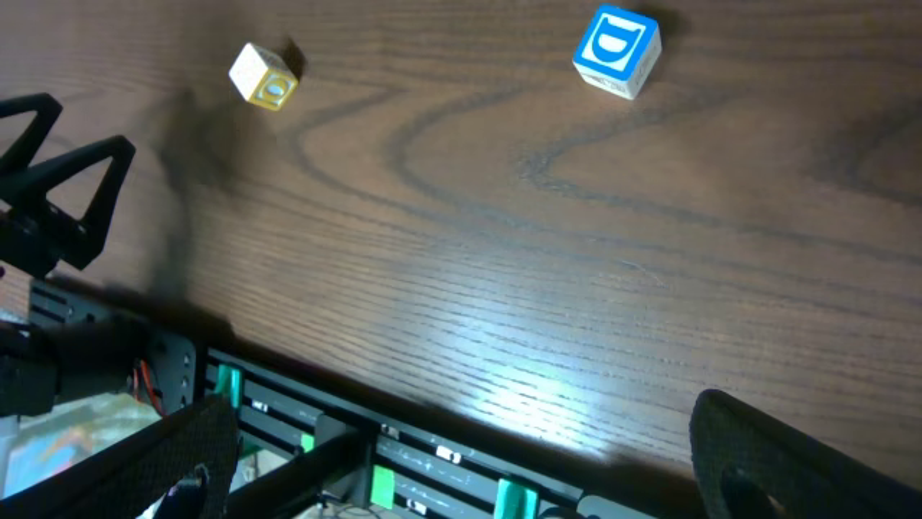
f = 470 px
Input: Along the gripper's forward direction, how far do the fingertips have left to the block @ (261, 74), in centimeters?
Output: The block @ (261, 74): 27.1 centimeters.
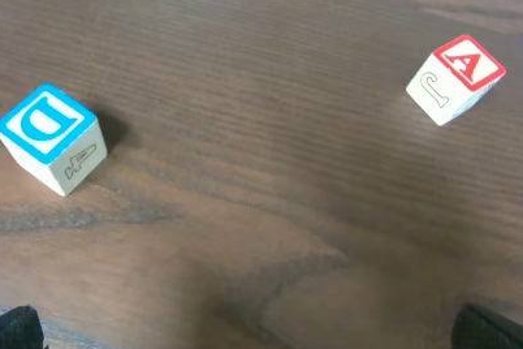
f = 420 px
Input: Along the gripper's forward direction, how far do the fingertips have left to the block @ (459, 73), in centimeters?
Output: The block @ (459, 73): 14.1 centimeters.
